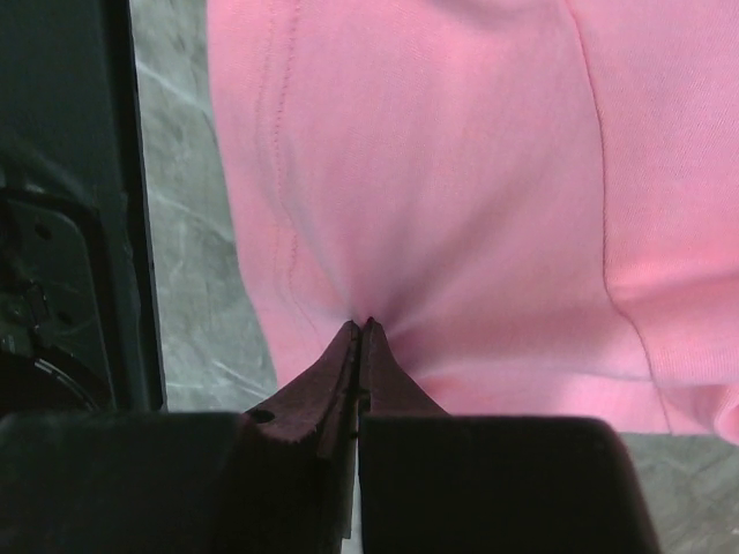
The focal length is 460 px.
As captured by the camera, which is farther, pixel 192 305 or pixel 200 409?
pixel 200 409

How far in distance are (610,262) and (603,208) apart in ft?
0.061

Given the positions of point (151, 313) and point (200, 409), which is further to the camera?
point (200, 409)

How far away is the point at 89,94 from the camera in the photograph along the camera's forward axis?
0.136 m

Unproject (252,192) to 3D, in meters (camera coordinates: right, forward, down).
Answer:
(-0.040, 0.144, -0.026)

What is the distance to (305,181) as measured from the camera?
0.136 meters

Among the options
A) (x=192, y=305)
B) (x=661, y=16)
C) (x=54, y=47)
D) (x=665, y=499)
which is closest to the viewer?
(x=661, y=16)

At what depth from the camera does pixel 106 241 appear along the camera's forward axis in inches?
6.56

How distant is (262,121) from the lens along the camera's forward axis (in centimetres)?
12.9

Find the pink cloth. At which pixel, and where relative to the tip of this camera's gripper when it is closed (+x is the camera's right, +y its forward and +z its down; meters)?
(462, 173), offset (0.030, -0.016, -0.048)

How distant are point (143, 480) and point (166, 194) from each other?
0.461ft

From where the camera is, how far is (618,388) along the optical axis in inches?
6.54

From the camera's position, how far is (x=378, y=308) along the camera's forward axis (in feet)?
0.500

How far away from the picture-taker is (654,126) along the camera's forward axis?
123 millimetres

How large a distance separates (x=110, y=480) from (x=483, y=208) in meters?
0.123

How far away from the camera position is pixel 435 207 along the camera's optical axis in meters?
0.138

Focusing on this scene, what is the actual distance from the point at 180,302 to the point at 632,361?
6.62 inches

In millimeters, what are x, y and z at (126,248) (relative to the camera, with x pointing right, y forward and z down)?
(-93, 167, -10)
